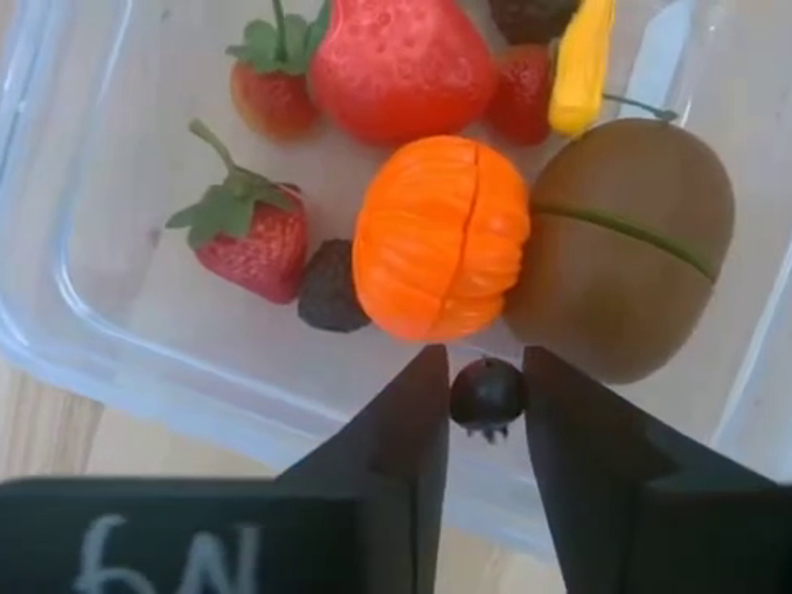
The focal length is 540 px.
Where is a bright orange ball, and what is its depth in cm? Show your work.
Position in the image: (443, 236)
Edges: (417, 340), (462, 137)
Size in the image = √((462 − 417)² + (340 − 137)²) = 208 px
Real size ≈ 5.1 cm
Depth = focal length × real size / size in the image = 540 × 5.1 / 208 = 13.2 cm
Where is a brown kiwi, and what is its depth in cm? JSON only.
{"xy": [627, 248], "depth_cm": 12.2}
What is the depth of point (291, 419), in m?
0.17
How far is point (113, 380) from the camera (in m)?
0.17
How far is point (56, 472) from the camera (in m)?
0.17
